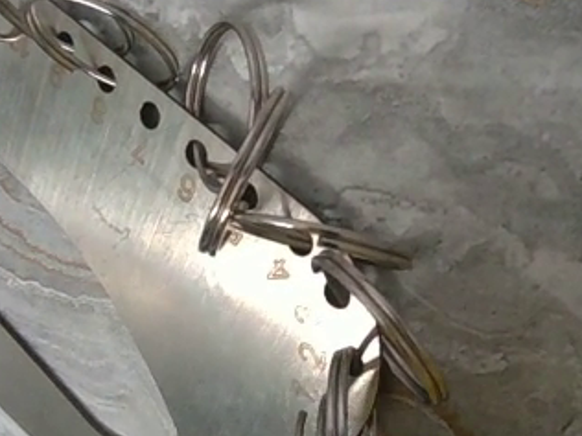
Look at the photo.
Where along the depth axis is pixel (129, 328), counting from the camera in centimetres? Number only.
12.4
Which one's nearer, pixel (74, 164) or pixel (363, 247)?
pixel (363, 247)
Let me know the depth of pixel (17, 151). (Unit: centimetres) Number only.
13.0
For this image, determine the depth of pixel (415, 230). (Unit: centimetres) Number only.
9.0
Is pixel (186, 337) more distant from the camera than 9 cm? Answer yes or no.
yes
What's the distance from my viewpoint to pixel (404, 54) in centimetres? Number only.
8.6
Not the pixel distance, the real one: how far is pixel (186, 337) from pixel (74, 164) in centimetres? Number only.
3.5
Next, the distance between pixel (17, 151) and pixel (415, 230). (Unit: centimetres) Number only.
7.7
